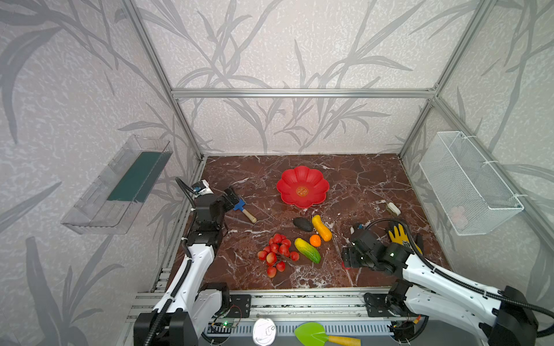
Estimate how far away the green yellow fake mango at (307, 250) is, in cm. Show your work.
Opposite edges: (294, 239), (320, 260)
Actual size: about 12.8 cm
Apparent size = sqrt((320 - 294)^2 + (260 - 239)^2) = 33 px
Focal length: about 210 px
Depth = focal length * actual size / apparent size = 210 * 12.8 / 33 = 81.5 cm
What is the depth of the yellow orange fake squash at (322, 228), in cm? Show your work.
Opposite edges: (314, 216), (330, 240)
Actual size: about 12.4 cm
Apparent size = sqrt((330 - 314)^2 + (240 - 216)^2) = 29 px
Depth = focal length * actual size / apparent size = 210 * 12.4 / 29 = 89.8 cm
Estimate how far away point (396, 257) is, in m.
0.572
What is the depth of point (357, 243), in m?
0.646
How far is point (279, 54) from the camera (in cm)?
85.7
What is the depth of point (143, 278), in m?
0.818
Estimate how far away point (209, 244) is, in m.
0.570
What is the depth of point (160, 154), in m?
0.729
